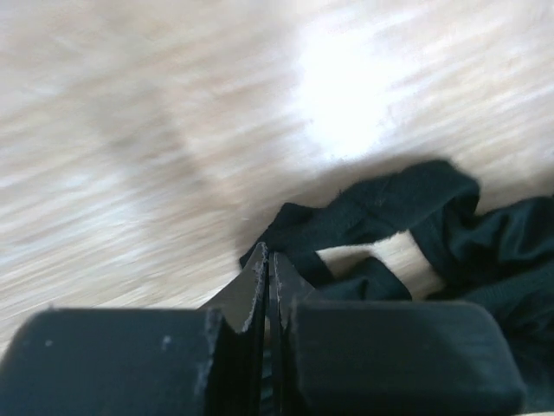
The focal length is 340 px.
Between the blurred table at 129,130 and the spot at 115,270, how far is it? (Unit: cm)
6.7 centimetres

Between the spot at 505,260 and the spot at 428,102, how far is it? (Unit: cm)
8.6 centimetres

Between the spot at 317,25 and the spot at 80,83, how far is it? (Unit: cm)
9.5 centimetres

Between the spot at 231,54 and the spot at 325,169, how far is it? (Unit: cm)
6.4 centimetres

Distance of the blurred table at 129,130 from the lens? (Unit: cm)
13.8 centimetres

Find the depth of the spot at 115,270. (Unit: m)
0.159 metres

